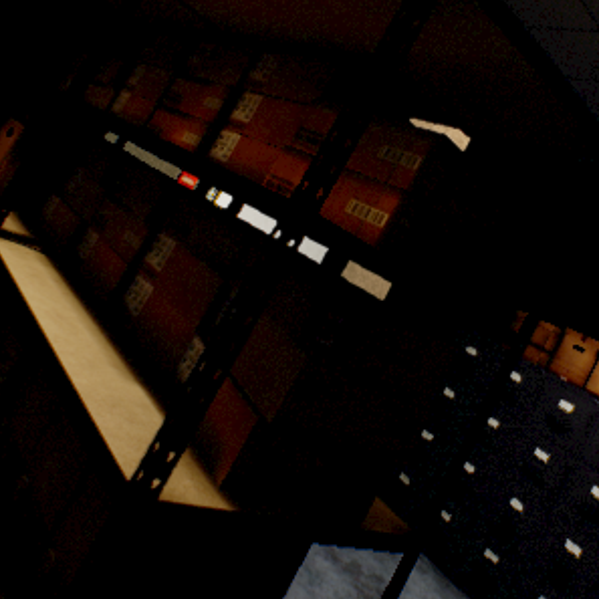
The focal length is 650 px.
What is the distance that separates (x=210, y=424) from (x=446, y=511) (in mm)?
3340

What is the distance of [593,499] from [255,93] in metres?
2.95

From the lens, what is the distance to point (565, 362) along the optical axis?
3922 millimetres

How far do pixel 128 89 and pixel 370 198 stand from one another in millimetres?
1518

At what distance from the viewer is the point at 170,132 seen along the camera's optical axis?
1.91 metres

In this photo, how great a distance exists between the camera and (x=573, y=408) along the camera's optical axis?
145 inches

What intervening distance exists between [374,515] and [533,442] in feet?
9.49

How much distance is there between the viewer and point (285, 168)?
4.34ft

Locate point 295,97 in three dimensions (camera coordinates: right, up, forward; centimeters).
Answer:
(-1, 48, 148)

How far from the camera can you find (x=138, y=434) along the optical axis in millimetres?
1067

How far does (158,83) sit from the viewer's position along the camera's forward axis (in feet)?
7.00

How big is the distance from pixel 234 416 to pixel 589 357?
3.31 m

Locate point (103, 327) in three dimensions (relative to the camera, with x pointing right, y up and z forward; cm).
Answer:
(-42, -5, 152)

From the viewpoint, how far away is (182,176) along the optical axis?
4616 millimetres

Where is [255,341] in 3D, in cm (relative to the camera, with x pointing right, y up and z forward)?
(-7, -7, 116)

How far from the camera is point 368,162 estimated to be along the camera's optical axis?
3.80ft

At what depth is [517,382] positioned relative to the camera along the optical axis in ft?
13.1
